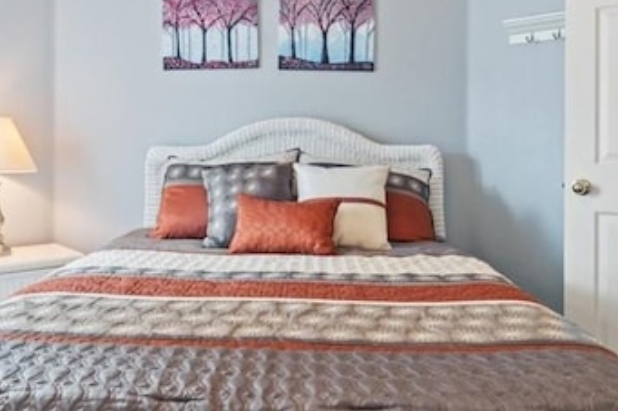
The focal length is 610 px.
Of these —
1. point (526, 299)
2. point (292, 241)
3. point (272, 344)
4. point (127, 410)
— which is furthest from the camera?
point (292, 241)

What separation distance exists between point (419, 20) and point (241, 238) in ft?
5.62

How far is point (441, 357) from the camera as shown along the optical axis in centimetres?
139

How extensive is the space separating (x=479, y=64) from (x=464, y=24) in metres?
0.24

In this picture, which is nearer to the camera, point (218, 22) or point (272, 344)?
point (272, 344)

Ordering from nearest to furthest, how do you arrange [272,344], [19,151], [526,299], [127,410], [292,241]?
[127,410] < [272,344] < [526,299] < [292,241] < [19,151]

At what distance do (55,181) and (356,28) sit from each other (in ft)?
6.33

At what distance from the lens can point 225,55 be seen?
11.2ft

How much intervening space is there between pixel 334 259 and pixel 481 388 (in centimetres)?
118

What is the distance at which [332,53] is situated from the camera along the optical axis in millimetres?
3405

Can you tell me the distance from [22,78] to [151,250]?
4.92 feet

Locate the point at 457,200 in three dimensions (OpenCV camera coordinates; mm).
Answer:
(831, -36, 3511)

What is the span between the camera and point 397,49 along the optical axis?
135 inches

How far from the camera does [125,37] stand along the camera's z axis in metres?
3.39

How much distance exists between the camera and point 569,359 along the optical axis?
4.54 ft

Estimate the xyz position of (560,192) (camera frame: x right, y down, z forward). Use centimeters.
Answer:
(125, -7, 313)

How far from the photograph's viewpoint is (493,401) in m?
1.21

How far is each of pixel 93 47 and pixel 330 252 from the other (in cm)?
192

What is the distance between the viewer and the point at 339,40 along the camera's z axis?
11.1ft

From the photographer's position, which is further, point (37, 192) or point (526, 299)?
point (37, 192)

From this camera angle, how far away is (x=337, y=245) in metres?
2.72

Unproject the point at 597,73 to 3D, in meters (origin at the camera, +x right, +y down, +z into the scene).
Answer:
(1.20, -0.56, 2.62)

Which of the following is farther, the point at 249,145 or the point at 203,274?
the point at 249,145
